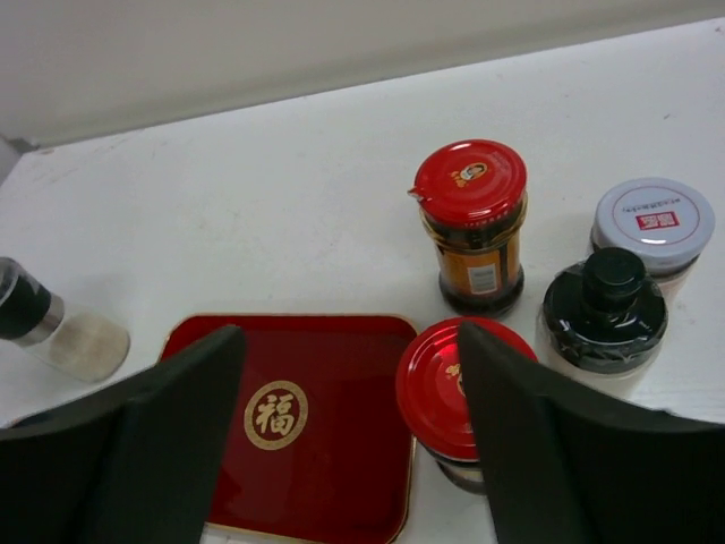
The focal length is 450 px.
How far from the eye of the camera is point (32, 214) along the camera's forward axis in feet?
2.058

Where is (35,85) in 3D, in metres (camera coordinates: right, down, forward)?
(-0.492, -0.285, 0.659)

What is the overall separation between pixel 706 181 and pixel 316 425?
0.378m

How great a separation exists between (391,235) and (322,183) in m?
0.117

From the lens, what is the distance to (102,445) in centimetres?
6.9

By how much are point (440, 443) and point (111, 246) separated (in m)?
0.496

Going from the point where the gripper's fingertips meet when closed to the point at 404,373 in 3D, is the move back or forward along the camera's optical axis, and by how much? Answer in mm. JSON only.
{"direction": "forward", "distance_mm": 61}

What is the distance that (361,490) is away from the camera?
1.016ft

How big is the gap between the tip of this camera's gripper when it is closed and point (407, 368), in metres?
0.070

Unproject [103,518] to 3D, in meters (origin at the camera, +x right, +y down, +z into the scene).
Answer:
(-0.041, 0.038, 0.069)

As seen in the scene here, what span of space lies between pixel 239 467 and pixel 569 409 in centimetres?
32.4

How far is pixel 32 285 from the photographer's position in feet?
1.163

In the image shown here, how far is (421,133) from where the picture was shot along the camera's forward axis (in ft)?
1.622

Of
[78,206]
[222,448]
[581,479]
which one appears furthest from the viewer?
[78,206]

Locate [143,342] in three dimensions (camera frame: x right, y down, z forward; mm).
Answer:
(-220, 66, 440)

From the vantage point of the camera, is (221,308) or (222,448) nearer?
(222,448)

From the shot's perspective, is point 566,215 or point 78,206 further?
point 78,206

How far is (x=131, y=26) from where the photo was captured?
56.3 cm

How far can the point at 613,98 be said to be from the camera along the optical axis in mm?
447

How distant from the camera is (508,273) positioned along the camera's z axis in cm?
31.1

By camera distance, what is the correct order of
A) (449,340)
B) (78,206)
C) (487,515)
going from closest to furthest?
(449,340) < (487,515) < (78,206)

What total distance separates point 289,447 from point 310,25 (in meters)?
0.482

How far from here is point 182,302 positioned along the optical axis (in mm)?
456

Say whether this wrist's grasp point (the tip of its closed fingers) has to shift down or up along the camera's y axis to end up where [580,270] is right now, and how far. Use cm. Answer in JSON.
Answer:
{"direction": "up", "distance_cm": 2.2}

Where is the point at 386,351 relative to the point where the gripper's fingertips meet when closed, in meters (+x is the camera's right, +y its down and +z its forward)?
(0.023, 0.042, 0.212)

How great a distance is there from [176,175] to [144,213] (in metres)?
0.067

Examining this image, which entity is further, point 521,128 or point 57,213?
point 57,213
